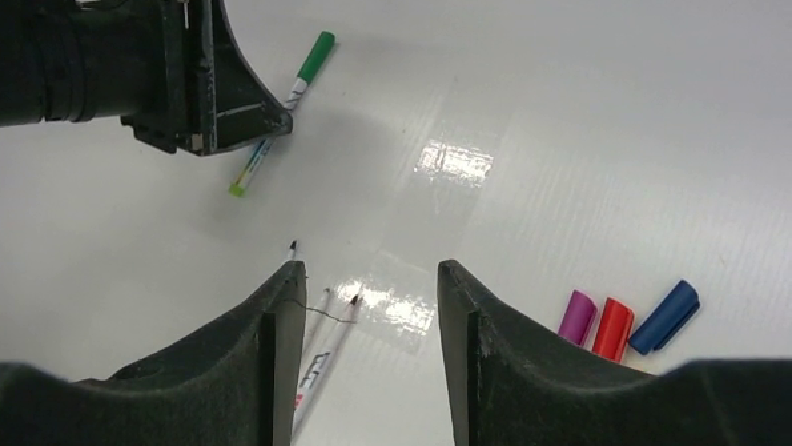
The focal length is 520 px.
Input: A shout from the camera bounces off each object. Which of the magenta cap seen at <581, 312> or the green cap seen at <326, 41> sends its echo back slower?
Output: the green cap
Input: If the gripper moves left in the camera's view, relative to the magenta cap seen at <581, 312> is it heading away from it or toward it?
Output: away from it
Input: If you crop this photo a little at a time from the bottom edge, which of the green cap seen at <326, 41> or the magenta cap seen at <581, 312> gets cut off first?
Output: the magenta cap
Input: Nudge the magenta cap seen at <581, 312> a little rightward in the picture: are the green cap seen at <326, 41> and the magenta cap seen at <581, 312> then closer together or further apart?
Output: further apart
Input: If someone denied that the magenta cap seen at <581, 312> is farther from the camera than the green cap seen at <326, 41>, would they be right or wrong?
Output: right
